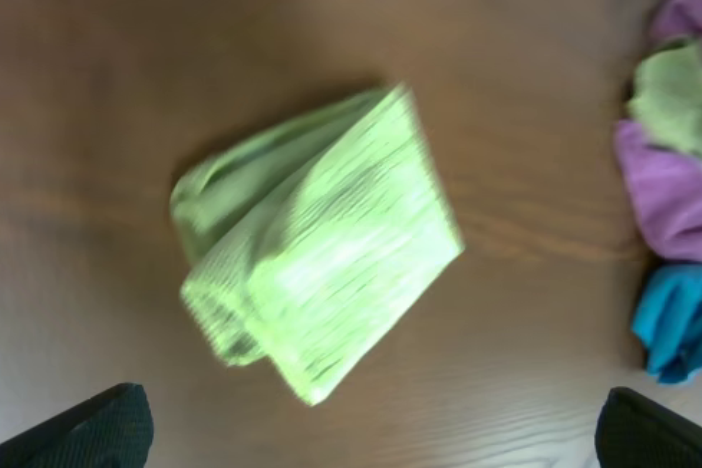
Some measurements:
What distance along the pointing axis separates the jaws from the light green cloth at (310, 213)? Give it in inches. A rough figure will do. around 5 in
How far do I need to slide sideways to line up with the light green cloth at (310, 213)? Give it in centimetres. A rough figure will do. 3 cm left
